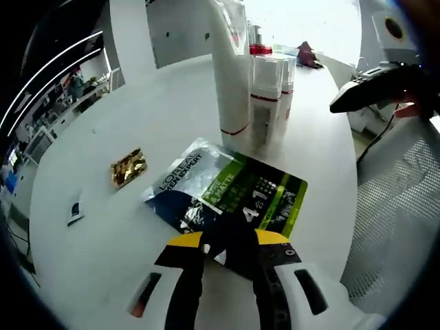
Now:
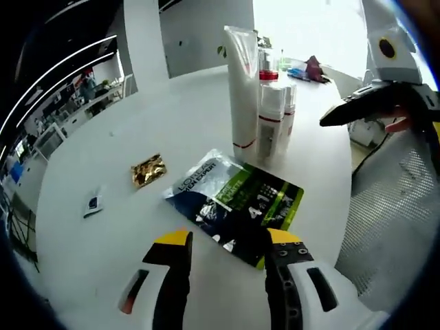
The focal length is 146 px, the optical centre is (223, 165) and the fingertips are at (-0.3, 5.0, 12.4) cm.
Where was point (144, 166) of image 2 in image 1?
[123, 163]
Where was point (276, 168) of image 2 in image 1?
[273, 157]
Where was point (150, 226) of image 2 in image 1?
[131, 234]
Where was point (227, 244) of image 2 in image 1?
[219, 255]
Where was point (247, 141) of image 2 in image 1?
[237, 127]
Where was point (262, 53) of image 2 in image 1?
[253, 26]
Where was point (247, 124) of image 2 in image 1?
[236, 106]
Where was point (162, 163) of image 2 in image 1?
[143, 158]
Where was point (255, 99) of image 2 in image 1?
[245, 76]
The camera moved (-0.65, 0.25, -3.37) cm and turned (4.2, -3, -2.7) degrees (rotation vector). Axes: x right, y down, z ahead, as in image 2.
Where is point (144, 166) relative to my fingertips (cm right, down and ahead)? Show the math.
Same point in image 1: (123, 163)
Lens distortion: too large to triangulate
Estimated depth ≈ 23.7 cm
Right of the camera ≈ -14.3 cm
Down from the camera ≈ 0.2 cm
From the fingertips = (right, down, depth) - fingertips = (-14.3, 0.2, 23.7) - (-0.3, 5.0, 12.4) = (-14.0, -4.8, 11.3) cm
Between the fingers? no
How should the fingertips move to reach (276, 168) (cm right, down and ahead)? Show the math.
Same point in image 1: (273, 157)
Lens distortion: small
Corrected for the turn = (273, 157) rotated by (-4.2, 3, 2.7) degrees = (282, 170)
Parallax in x = 282 - 276 = 6 px, too small to triangulate
Estimated depth ≈ 21.2 cm
Right of the camera ≈ 8.2 cm
Down from the camera ≈ 0.6 cm
From the fingertips = (right, down, depth) - fingertips = (8.2, 0.6, 21.2) - (-0.3, 5.0, 12.4) = (8.5, -4.4, 8.8) cm
Between the fingers? no
